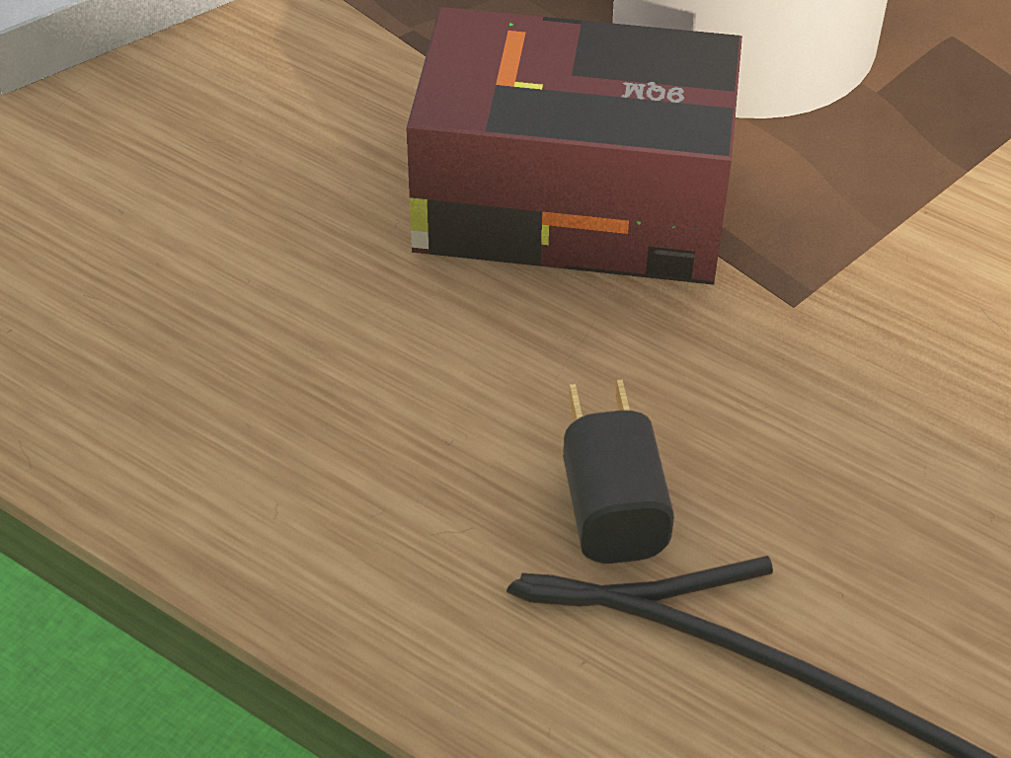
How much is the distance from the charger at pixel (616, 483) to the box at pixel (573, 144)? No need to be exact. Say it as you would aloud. ten centimetres
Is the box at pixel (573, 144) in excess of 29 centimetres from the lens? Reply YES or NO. YES
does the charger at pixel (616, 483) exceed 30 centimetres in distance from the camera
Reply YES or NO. YES
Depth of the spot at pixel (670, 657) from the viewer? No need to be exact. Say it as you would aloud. forty-three centimetres
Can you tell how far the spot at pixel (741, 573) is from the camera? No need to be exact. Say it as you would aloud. forty-four centimetres
